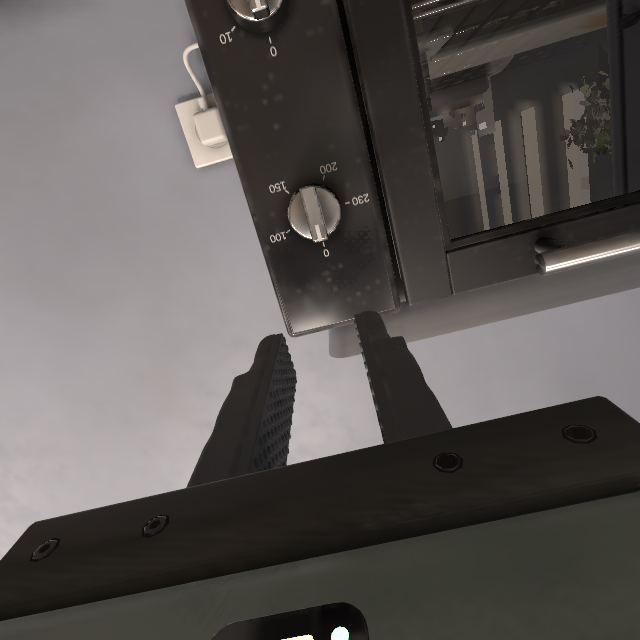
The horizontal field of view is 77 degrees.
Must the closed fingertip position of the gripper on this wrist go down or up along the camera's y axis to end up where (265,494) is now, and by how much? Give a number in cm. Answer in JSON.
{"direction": "down", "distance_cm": 1.8}

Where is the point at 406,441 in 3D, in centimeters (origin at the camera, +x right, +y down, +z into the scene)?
(1.6, 2.2, 7.2)

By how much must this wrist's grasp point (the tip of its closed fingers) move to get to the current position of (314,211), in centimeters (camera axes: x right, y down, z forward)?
(-0.5, -7.0, 3.0)

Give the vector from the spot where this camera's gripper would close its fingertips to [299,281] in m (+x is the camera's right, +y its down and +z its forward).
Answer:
(-0.015, -0.037, 0.067)

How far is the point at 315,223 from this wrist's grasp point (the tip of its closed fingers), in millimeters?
72

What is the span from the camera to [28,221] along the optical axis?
1.965ft

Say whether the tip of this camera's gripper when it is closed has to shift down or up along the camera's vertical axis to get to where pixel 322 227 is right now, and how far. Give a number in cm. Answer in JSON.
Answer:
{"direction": "up", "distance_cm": 6.2}

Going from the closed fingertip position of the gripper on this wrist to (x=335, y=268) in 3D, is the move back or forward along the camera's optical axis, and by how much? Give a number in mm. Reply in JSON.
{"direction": "forward", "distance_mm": 64}

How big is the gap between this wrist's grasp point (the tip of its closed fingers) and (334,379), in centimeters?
49.5

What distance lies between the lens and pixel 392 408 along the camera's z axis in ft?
0.334

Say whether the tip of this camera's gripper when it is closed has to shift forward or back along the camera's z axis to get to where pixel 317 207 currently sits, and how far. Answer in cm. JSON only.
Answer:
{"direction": "forward", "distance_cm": 2.9}

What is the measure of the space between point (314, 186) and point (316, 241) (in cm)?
2.9

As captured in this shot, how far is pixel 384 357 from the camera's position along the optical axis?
130mm

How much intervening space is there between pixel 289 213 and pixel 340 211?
0.094ft

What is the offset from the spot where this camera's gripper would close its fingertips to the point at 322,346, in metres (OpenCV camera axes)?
(0.002, 0.031, 0.469)

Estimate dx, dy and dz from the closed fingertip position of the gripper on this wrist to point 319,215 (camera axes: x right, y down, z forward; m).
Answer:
(-0.002, -0.068, 0.030)

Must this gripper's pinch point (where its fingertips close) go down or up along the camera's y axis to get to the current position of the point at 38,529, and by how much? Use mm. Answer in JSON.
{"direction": "down", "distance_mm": 27}

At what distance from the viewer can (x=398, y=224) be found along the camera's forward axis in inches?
9.40

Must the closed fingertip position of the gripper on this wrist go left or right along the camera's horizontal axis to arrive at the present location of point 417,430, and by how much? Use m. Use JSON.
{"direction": "right", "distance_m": 0.020}

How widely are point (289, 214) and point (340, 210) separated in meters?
0.029
